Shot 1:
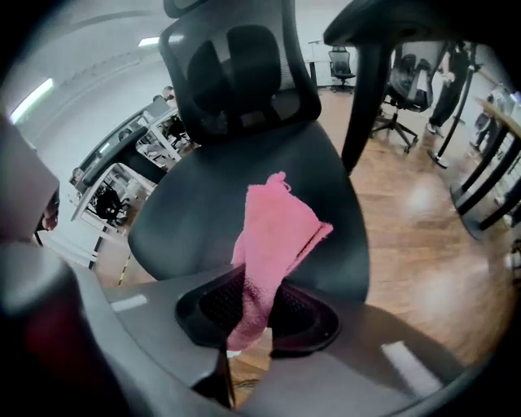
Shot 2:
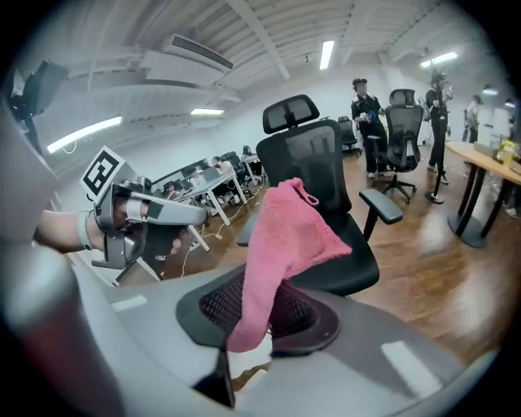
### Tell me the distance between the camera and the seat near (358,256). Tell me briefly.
Approximately 378 mm.

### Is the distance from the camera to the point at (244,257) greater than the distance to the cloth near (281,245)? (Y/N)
Y

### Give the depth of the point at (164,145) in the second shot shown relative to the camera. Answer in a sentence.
The point at (164,145) in the second shot shown sits about 2514 mm away.

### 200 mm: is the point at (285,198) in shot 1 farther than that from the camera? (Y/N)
N

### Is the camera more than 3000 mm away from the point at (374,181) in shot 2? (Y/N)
N

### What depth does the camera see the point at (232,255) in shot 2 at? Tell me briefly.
Roughly 1352 mm.

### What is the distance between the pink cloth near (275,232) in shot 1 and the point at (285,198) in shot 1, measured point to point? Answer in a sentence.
I'd say 30 mm.

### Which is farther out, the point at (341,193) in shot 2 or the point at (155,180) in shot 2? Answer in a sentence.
The point at (155,180) in shot 2 is further away.

